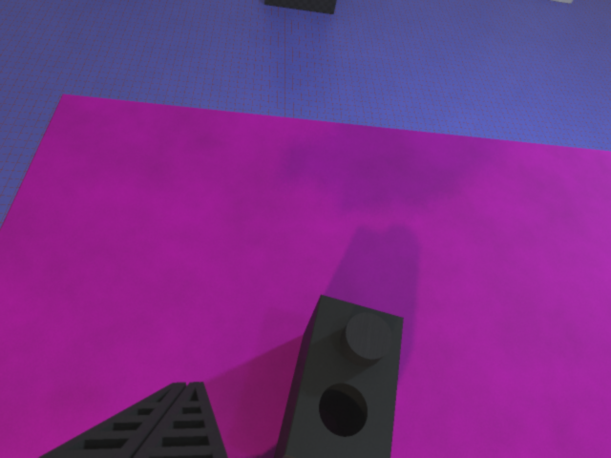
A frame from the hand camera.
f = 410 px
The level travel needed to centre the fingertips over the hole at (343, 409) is 2.4 inches.
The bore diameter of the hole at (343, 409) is 0.8 inches.
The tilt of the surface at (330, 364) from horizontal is 0 degrees.
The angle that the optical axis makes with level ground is 55 degrees.
